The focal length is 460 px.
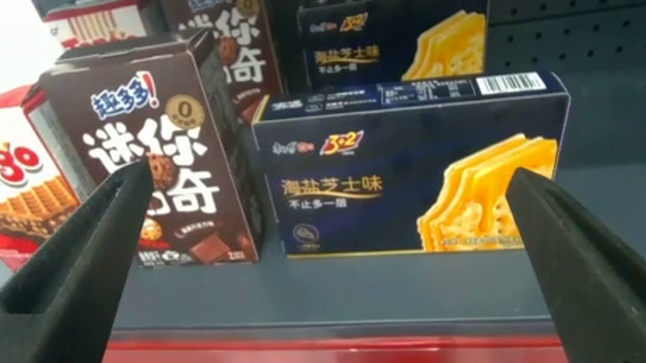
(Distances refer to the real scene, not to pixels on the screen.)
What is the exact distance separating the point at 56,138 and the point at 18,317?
219 millimetres

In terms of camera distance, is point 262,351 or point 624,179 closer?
point 262,351

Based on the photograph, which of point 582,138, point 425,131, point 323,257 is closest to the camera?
point 425,131

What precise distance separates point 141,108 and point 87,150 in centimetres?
5.0

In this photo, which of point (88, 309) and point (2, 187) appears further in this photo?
point (2, 187)

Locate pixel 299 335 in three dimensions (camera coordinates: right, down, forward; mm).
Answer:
(-13, 88, 255)

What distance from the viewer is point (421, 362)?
0.246 m

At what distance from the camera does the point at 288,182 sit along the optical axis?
0.271 meters

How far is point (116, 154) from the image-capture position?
25.8cm

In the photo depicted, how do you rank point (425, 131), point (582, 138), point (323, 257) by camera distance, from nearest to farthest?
point (425, 131)
point (323, 257)
point (582, 138)

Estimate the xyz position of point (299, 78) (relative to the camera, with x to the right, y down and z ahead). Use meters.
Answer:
(-0.023, -0.100, 0.460)

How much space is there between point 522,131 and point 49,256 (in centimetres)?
22.0

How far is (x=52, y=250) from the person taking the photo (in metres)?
0.088

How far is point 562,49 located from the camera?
452 millimetres

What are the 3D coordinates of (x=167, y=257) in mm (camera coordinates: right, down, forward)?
(-105, 52, 304)

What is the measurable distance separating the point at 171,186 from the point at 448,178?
0.158 m

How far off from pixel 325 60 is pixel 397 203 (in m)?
0.204

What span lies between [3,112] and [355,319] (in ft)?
0.742

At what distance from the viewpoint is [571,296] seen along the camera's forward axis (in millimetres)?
99

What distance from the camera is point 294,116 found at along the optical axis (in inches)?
9.84

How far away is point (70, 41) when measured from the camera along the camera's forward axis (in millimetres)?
408

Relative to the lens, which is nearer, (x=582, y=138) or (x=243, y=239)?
(x=243, y=239)

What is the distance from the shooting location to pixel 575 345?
3.82 inches
